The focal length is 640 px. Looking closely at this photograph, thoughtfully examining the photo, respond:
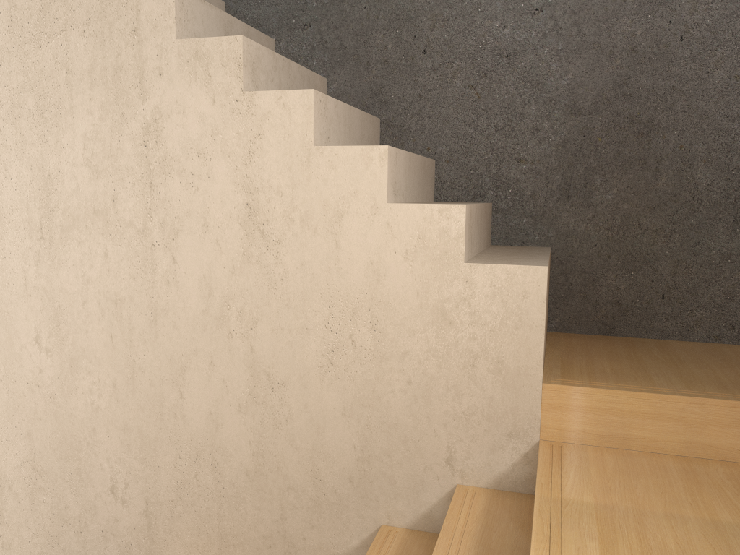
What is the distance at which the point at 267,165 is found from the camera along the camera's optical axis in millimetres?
2132

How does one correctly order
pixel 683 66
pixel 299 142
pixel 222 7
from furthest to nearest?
pixel 222 7, pixel 683 66, pixel 299 142

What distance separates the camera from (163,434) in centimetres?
237

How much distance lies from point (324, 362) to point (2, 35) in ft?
5.58

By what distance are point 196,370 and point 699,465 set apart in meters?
1.64

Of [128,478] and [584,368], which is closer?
[584,368]

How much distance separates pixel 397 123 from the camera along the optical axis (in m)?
2.80

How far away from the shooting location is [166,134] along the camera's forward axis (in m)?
2.23

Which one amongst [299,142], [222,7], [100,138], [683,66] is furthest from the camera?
[222,7]

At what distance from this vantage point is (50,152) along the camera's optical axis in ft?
7.77

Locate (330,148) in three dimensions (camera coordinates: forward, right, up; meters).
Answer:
(2.06, -0.13, 0.42)

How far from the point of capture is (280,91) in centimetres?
209

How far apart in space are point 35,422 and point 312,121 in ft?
5.37

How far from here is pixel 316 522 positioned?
2.24 metres

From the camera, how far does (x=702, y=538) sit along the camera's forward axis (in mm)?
1418

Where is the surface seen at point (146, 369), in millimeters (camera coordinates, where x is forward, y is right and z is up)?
(2362, -824, -340)

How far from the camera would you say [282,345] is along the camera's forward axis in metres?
2.19

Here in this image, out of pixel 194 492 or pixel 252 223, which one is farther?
pixel 194 492

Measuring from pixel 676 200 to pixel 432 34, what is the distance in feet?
3.95

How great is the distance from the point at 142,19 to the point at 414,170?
42.6 inches

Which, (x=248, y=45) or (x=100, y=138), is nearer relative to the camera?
(x=248, y=45)

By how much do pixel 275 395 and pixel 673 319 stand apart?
1606 mm

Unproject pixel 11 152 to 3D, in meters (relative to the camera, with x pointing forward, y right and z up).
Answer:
(2.42, -1.35, 0.47)
